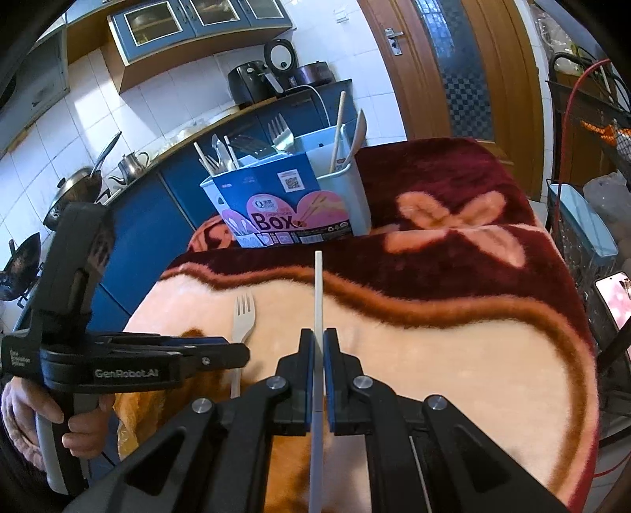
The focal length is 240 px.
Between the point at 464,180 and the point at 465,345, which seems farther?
the point at 464,180

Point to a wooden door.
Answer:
[454, 67]

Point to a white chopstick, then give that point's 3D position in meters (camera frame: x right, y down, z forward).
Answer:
[318, 292], at (0.001, 0.011, 0.141)

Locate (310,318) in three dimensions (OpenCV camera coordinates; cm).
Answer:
(-0.4, 3.6, 19.7)

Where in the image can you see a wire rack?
[584,245]

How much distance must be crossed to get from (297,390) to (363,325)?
106mm

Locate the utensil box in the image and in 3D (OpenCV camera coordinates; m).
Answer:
(288, 201), at (-0.028, -0.073, 0.234)

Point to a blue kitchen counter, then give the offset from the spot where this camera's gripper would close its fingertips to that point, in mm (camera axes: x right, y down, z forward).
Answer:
[158,197], offset (-511, -283, 505)

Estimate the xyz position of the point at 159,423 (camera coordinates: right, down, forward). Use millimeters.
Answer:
(-150, 142, 162)

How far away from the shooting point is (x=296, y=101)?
932 mm

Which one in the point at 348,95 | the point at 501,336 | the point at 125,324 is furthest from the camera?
the point at 348,95

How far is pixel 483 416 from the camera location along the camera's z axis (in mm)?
95

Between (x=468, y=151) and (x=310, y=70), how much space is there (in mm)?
1211

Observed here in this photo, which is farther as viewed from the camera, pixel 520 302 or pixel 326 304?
pixel 326 304

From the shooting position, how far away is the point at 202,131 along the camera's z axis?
66.3 centimetres

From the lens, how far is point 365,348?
0.160 m

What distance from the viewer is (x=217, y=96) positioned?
3.500ft

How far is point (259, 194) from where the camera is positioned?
0.234m

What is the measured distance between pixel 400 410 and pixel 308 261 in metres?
0.200

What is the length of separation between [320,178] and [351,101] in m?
1.431

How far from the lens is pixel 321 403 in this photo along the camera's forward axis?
0.106m

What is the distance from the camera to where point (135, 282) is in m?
0.631
